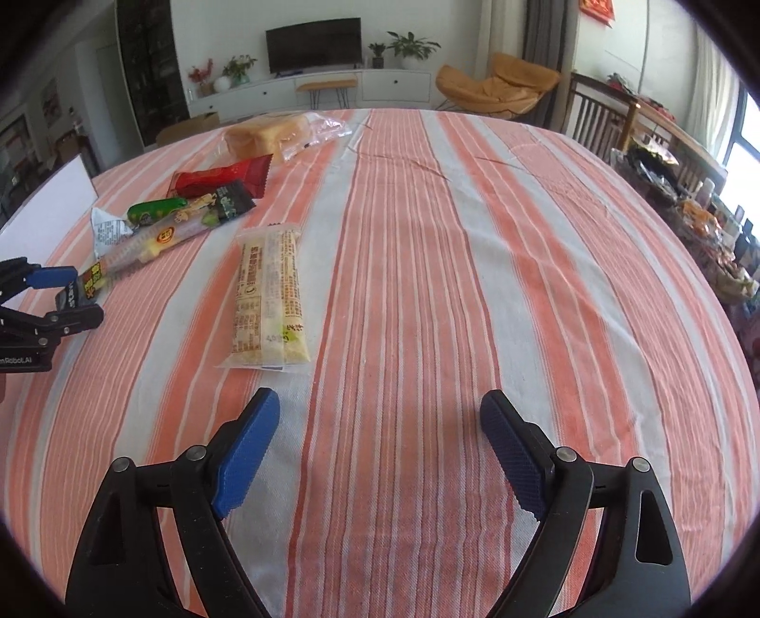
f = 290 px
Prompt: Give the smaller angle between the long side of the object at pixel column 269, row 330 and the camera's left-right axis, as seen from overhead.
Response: roughly 79°

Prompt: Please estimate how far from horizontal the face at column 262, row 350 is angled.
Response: roughly 18°

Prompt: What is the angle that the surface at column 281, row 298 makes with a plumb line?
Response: roughly 82°

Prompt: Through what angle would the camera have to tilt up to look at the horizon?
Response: roughly 52°

